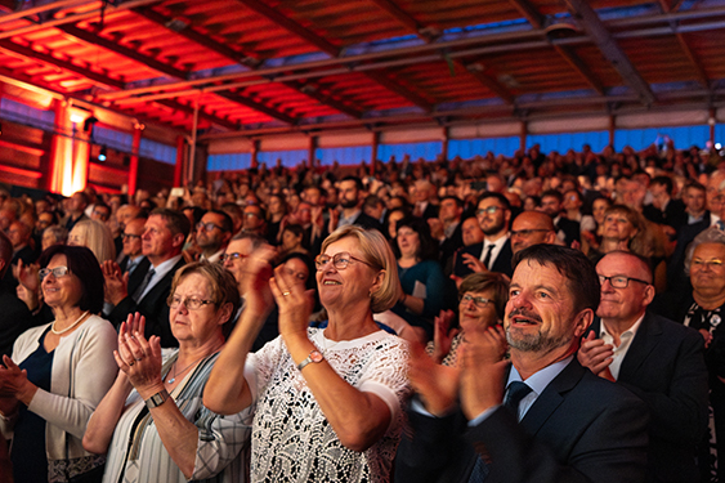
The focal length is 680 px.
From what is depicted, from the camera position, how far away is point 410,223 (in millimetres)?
4452

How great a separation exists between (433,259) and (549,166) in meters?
6.78

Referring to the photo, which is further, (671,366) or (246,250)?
(246,250)

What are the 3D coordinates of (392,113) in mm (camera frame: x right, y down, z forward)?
(765, -3342, 17700)

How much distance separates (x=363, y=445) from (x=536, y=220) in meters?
2.62

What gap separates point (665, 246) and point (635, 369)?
7.46 feet

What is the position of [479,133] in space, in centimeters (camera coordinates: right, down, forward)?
(297, -275, 1732)

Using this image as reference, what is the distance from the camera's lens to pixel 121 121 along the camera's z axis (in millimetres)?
19042

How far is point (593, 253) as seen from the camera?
418 centimetres

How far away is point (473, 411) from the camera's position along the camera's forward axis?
4.24 ft

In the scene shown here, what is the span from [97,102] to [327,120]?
5.96 metres

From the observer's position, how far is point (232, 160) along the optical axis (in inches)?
821

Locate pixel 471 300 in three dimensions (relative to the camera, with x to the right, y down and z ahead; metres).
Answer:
(0.45, 0.24, 2.80)

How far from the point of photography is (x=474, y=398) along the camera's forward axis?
1.29m

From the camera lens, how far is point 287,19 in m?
11.3

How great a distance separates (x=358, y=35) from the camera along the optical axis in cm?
1216

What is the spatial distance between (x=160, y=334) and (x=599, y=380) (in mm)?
2257

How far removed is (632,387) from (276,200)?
5344mm

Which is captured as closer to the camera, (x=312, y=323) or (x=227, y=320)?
(x=227, y=320)

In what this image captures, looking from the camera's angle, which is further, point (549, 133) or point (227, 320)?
point (549, 133)

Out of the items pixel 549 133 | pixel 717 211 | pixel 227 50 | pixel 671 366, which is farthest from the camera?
pixel 549 133

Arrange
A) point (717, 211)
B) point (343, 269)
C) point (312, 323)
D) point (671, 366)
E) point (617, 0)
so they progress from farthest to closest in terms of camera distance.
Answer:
point (617, 0) > point (717, 211) > point (312, 323) > point (671, 366) > point (343, 269)

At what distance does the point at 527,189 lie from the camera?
7.79 metres
